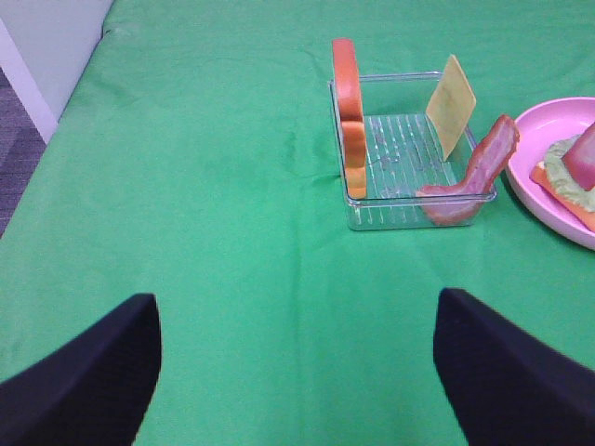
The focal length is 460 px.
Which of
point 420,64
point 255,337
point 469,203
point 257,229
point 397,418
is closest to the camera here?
point 397,418

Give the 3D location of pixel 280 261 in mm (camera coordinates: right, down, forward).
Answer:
(-14, 55, 424)

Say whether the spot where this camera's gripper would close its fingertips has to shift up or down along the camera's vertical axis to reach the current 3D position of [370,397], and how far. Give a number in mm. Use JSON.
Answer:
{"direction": "down", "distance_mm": 114}

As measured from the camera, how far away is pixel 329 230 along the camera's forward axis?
44.6cm

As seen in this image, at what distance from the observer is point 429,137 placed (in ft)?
1.73

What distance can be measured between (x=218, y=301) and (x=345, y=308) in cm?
10.9

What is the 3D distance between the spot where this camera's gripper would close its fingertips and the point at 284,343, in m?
0.27

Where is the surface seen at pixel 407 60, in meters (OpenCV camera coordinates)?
(0.153, -0.194, 0.630)

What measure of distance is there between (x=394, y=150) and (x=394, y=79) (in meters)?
0.08

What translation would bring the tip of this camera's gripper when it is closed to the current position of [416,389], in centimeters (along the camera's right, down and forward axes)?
(9.1, 10.9, 22.7)

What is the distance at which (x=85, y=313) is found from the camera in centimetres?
39.4

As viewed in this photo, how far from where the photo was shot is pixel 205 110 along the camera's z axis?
57.0cm

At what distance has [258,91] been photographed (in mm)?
593

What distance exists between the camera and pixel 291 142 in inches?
20.80

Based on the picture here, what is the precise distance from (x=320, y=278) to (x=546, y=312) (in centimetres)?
19.0

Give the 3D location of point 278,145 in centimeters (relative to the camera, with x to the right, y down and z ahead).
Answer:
(-2.0, -6.6, 52.6)

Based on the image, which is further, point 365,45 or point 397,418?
point 365,45

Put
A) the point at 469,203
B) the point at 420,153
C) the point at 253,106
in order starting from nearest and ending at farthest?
the point at 469,203 < the point at 420,153 < the point at 253,106

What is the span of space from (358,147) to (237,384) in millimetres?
224

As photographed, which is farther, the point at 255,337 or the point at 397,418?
the point at 255,337

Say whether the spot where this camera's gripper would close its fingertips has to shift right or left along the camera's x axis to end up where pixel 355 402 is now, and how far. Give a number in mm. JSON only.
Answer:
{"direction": "right", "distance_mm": 45}

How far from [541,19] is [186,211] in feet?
1.98

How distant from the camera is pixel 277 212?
0.46 metres

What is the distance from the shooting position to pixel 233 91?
59.4cm

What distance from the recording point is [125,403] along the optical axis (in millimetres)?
98

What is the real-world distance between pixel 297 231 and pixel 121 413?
0.35 meters

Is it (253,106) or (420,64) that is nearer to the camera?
(253,106)
